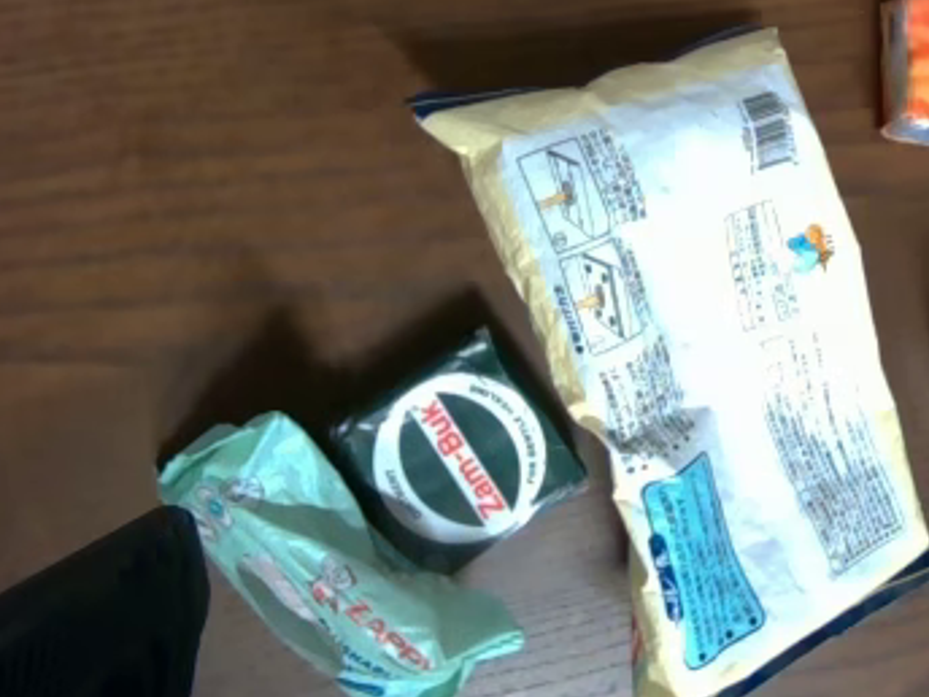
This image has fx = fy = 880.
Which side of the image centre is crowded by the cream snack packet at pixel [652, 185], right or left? Right
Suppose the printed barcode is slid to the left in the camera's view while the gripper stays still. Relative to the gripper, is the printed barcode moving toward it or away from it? Toward it
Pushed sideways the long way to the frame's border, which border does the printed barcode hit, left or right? Left
